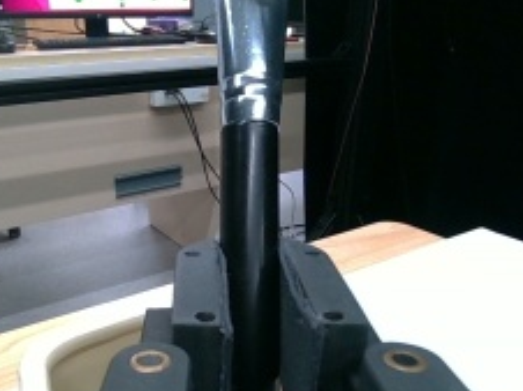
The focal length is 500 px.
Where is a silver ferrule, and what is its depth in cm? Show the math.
Location: (239, 17)
Edge pixels: (218, 50), (283, 50)
Size in the image = 283 − 218 = 65 px
True size ≈ 1.4 cm
Depth = focal length × true size / size in the image = 500 × 1.4 / 65 = 10.8 cm
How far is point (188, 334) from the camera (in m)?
0.079
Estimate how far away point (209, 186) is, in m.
1.537
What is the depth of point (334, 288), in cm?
8.6
